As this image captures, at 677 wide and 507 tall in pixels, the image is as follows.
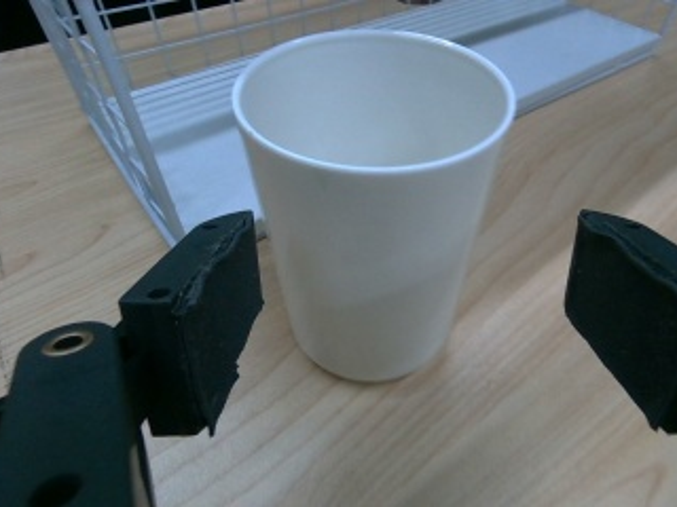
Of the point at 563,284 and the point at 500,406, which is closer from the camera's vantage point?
the point at 500,406

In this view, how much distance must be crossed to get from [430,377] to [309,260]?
0.241 ft

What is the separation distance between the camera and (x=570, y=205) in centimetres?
23.6

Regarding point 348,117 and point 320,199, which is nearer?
point 320,199

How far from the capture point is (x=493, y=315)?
18.9 cm

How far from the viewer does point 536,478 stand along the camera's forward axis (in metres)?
0.146

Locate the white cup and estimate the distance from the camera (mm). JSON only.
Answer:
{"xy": [375, 199], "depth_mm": 108}

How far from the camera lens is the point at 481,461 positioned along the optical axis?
5.91 inches

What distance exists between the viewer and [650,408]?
75mm

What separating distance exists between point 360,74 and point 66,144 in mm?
210

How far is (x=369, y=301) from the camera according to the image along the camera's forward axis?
0.135 m

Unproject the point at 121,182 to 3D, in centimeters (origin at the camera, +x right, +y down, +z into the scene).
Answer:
(-11.6, -3.8, 25.7)

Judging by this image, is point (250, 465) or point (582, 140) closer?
point (250, 465)

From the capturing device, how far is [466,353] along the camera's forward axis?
17.7 centimetres

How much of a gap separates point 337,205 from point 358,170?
1.2 centimetres

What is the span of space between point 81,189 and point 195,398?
215mm

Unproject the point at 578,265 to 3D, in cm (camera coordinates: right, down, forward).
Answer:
(5.2, 0.3, 9.4)

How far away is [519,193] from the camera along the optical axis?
24.4 cm
